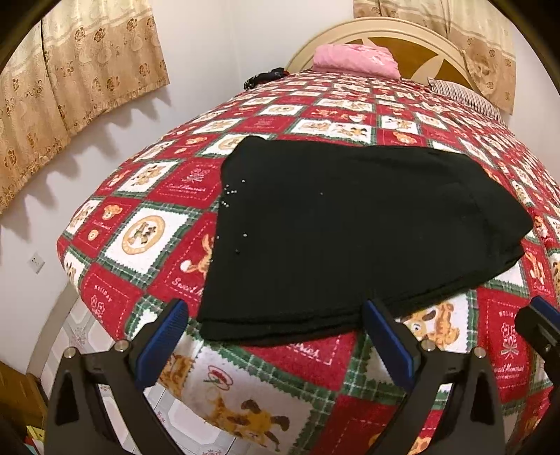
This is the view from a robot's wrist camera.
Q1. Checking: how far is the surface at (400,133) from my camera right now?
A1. About 0.291 meters.

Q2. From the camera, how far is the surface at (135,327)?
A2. About 0.126 meters.

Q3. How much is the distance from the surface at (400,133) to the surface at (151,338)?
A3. About 0.415 meters.

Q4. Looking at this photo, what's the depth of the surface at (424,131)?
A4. About 0.294 meters.

